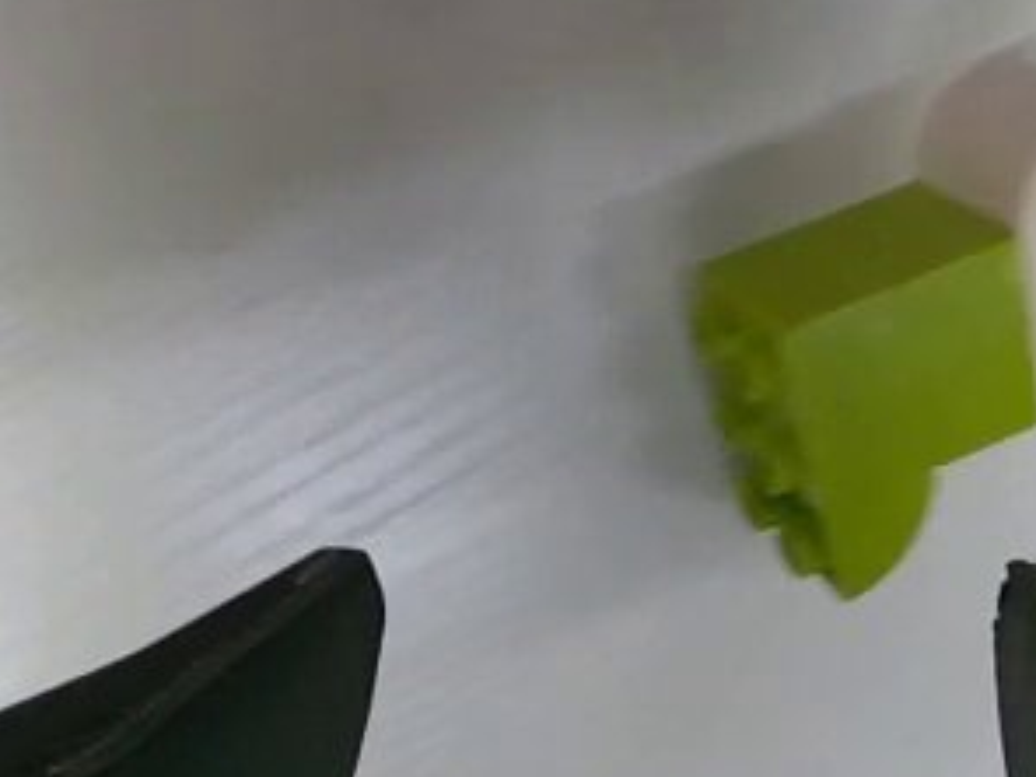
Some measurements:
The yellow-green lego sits 7.6 in from the camera.
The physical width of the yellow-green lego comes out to 1.9 in.
